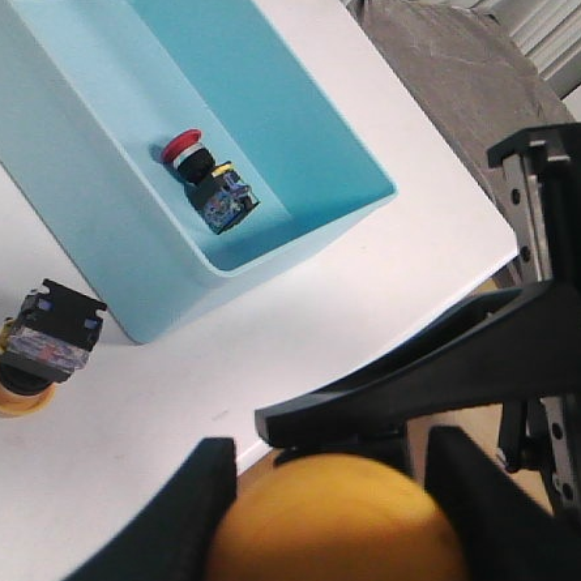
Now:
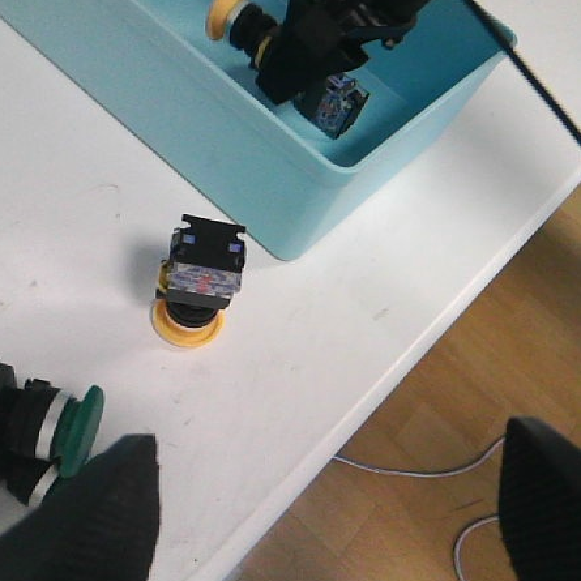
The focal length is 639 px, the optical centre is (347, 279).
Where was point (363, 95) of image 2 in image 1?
[253, 202]
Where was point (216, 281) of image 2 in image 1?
[60, 353]
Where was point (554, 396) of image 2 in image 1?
hidden
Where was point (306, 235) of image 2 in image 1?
[166, 323]
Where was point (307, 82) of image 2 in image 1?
[203, 176]
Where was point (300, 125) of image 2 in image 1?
[186, 214]
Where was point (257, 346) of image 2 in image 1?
[85, 426]
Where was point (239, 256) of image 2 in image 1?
[93, 333]
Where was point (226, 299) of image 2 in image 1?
[66, 374]
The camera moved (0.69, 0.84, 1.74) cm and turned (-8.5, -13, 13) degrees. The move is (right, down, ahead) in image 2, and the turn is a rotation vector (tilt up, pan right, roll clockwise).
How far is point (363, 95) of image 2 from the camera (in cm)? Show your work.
Match in image 1: (253, 202)
Lens distortion: small
Corrected for the turn = (253, 202) rotated by (8.5, 13, -13) degrees = (371, 112)
Disparity in y = 112 - 95 = 17 px
Pixels from centre = 112 - 279 = -167 px
Depth = (focal length · move down - pixels from centre · move ahead) / disparity = (639 · 0.84 - (-167) · 1.74) / 17 = (536.76 - (-290.58)) / 17 = 827.34 / 17 = 48.7 cm
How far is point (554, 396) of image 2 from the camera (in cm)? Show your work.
Match in image 1: hidden, so can't triangulate
Depth ≈ 141.3 cm
